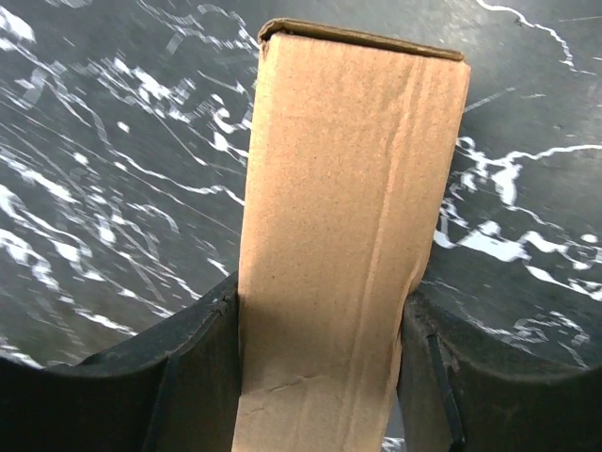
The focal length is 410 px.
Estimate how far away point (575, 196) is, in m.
0.18
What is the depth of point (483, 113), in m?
0.19
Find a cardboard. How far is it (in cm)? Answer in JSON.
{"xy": [361, 91], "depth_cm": 9.9}
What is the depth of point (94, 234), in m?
0.30
